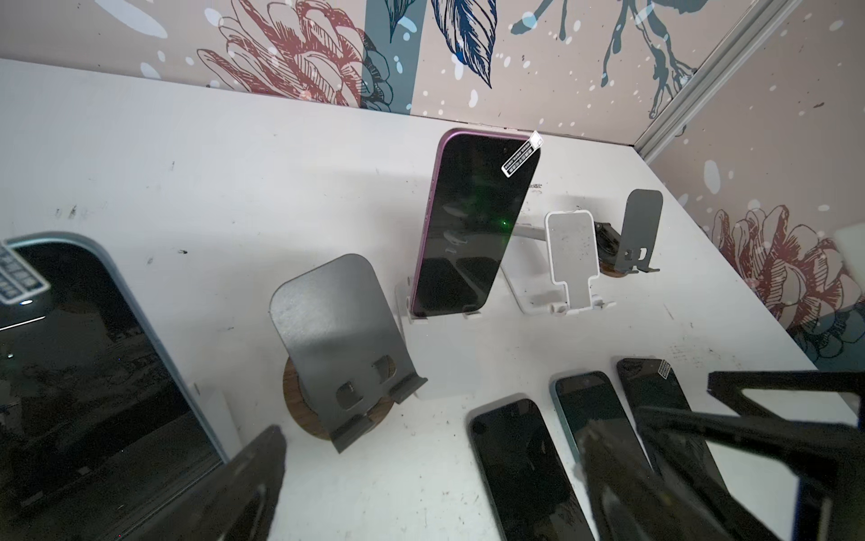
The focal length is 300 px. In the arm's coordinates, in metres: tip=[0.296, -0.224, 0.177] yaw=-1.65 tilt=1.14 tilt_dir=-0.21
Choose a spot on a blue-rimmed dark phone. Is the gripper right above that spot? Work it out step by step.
Blue-rimmed dark phone: pixel (93, 365)
Spot straight below the gripper: (364, 484)
Error right in the image ≈ -0.114 m
Error up in the image ≈ 0.023 m
Image right, in the arm's axes = (cos(yaw), sin(yaw)) = (cos(-1.65), sin(-1.65)) = (-0.079, -0.997)
Image up, in the arm's axes = (-sin(yaw), cos(yaw)) = (0.997, -0.079)
Move = error right * image right + error up * image up = -0.114 * (-0.079, -0.997) + 0.023 * (0.997, -0.079) = (0.032, 0.112) m
Goal = tip + move = (0.296, -0.224) + (0.032, 0.112) = (0.328, -0.112) m
Distance to move = sqrt(0.032^2 + 0.112^2) = 0.116 m
Lined up (within 0.02 m)? 0.116 >= 0.02, so no
